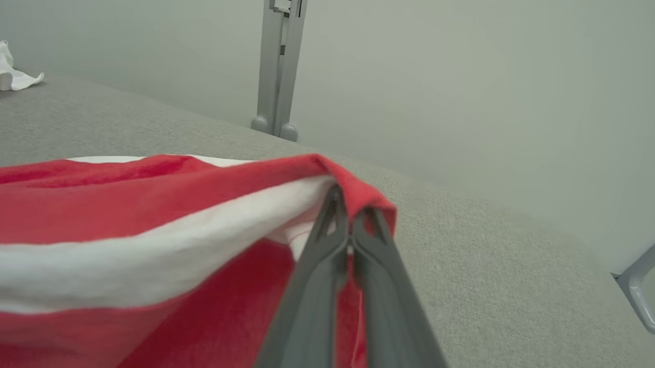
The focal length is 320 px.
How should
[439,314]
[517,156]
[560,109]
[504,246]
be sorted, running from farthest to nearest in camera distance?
[517,156], [560,109], [504,246], [439,314]

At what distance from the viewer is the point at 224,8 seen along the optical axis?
0.615 m

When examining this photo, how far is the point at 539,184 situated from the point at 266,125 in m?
0.628

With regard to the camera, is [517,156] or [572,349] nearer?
[572,349]

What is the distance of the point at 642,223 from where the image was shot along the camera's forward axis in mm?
698

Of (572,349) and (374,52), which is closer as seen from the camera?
(572,349)

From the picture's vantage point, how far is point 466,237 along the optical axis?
1.134 feet

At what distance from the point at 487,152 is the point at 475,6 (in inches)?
11.60

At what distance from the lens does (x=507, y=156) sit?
2.208 feet

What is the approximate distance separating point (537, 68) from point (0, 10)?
1172mm

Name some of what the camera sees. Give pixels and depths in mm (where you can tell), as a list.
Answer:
- shorts [83,248]
- grey metal post [278,32]: 622 mm

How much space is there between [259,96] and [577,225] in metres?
0.795

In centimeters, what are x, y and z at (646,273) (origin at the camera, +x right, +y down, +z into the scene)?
(79.0, 22.2, 75.1)

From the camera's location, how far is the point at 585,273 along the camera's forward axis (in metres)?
0.353

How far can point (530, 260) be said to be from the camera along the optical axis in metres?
0.343

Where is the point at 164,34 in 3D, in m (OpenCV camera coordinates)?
(-0.345, -0.317, 0.668)

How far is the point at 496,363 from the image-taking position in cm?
23.8

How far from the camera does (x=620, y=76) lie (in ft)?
1.777
